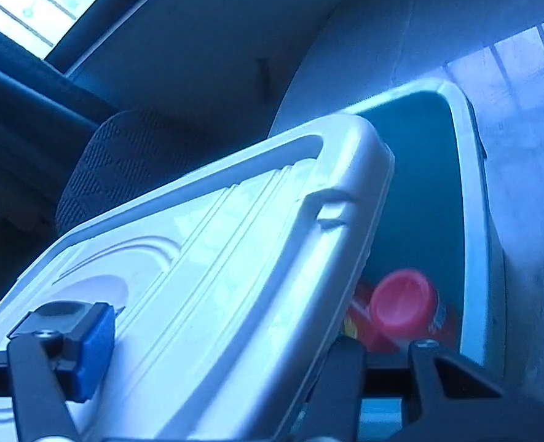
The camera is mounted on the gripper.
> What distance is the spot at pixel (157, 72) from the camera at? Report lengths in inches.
Close to 40.6 inches.
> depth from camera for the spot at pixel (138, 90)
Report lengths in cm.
Somewhere near 109.1 centimetres.
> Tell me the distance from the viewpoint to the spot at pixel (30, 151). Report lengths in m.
Maybe 1.034 metres.
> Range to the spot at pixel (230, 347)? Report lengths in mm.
It's about 99 millimetres away.
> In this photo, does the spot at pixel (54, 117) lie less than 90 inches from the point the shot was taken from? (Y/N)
Y
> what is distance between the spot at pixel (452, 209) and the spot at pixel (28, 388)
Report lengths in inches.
Roughly 13.2 inches in a straight line.
